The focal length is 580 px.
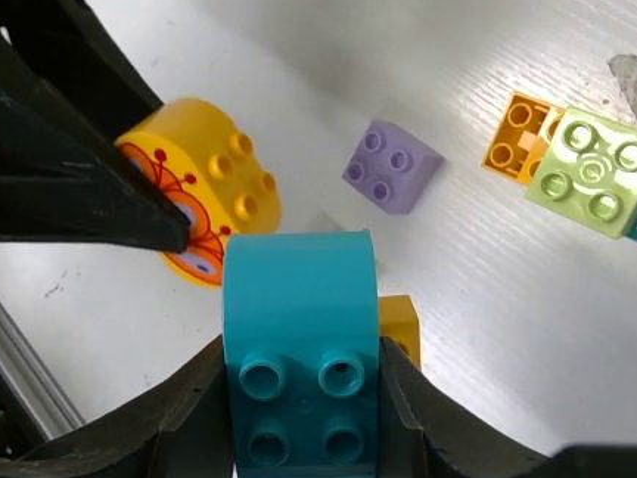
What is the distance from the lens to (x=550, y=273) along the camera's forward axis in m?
0.236

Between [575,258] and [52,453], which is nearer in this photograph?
[52,453]

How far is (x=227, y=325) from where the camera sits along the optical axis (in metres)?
0.116

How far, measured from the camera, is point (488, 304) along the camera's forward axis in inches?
9.95

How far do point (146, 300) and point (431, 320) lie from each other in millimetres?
210

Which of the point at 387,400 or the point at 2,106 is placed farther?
the point at 2,106

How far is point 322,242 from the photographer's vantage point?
0.412ft

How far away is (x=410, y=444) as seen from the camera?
0.077 metres

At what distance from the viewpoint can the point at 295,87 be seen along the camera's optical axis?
31.0cm

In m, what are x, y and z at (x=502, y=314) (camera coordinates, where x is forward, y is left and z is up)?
(0.249, -0.080, -0.033)

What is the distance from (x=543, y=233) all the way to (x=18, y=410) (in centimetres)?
45.6

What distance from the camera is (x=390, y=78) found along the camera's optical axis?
277mm

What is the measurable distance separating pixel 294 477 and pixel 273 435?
0.013 m

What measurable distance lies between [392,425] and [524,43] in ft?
0.643

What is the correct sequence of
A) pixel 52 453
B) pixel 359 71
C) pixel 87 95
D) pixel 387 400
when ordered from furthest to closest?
pixel 359 71 > pixel 87 95 > pixel 387 400 > pixel 52 453

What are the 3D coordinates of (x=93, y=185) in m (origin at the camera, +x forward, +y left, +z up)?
(0.189, 0.072, 0.017)

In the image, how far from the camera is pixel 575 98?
0.229 metres

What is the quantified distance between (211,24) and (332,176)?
0.124 m

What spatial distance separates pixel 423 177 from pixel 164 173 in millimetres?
121

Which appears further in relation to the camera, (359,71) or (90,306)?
(90,306)

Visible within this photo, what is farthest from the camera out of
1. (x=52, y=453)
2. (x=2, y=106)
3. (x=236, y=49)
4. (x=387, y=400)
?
(x=236, y=49)

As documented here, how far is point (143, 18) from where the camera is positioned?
38.0 centimetres

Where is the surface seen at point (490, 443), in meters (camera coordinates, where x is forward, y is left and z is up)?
(0.078, -0.024, -0.028)
